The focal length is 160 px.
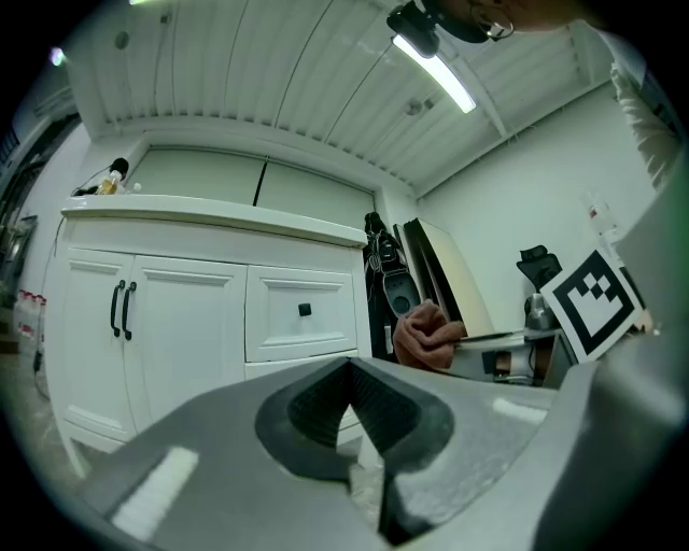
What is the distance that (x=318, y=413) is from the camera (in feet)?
0.23

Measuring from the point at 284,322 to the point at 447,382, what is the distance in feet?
1.21

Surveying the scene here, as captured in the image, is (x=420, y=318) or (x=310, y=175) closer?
(x=420, y=318)

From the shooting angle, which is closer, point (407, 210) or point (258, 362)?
point (258, 362)

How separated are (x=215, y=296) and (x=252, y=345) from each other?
0.452ft

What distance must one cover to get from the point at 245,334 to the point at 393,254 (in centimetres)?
135.8

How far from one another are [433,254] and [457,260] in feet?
1.80

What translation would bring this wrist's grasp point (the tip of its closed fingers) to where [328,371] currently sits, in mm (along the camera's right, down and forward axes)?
(-17, 4, -23)

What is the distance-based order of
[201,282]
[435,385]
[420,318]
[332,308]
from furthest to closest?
[332,308]
[201,282]
[420,318]
[435,385]

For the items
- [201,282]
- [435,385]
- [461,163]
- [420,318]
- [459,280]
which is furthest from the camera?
[461,163]

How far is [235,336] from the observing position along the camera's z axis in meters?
0.30

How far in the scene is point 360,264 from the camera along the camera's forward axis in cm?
53.1

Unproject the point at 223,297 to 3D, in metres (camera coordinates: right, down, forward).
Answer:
(-0.272, 0.050, 0.312)

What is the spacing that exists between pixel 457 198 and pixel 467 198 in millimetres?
187

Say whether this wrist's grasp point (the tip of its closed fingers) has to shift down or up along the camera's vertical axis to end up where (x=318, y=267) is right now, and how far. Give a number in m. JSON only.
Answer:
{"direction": "up", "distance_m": 0.075}

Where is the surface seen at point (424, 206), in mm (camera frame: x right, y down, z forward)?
(1516, -1319, 2768)

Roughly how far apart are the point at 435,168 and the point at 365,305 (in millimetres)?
3042

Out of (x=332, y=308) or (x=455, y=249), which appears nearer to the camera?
(x=332, y=308)

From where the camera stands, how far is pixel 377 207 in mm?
2437

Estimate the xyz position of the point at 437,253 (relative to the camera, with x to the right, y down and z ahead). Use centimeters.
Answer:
(112.5, -26.6, 180.5)

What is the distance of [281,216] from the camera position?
0.39 meters

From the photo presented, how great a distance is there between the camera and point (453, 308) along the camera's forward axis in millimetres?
1560

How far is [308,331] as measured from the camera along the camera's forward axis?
0.39m

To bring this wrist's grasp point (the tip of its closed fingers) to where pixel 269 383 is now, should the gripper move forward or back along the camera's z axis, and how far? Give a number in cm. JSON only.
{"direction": "back", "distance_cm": 4.0}

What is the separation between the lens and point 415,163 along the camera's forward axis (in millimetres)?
2246

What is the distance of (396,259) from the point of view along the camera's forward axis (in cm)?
144.7

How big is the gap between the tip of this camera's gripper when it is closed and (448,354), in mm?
87
